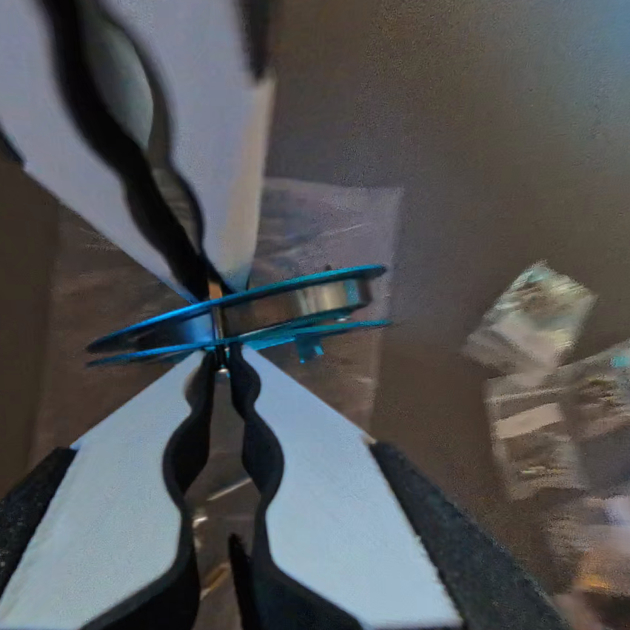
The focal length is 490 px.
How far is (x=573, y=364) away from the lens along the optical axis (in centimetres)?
27.4

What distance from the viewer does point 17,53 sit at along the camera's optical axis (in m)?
0.103

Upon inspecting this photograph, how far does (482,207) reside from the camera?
281 mm

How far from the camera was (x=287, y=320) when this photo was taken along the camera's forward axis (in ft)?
0.471

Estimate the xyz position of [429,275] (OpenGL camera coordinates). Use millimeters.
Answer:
(54, 16, -273)

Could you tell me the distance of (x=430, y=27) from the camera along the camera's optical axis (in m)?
0.291

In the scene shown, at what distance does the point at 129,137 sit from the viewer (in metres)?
0.131

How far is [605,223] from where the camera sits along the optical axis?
0.287 meters

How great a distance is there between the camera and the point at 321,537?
2.83 inches

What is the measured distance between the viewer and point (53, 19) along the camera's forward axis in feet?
0.329
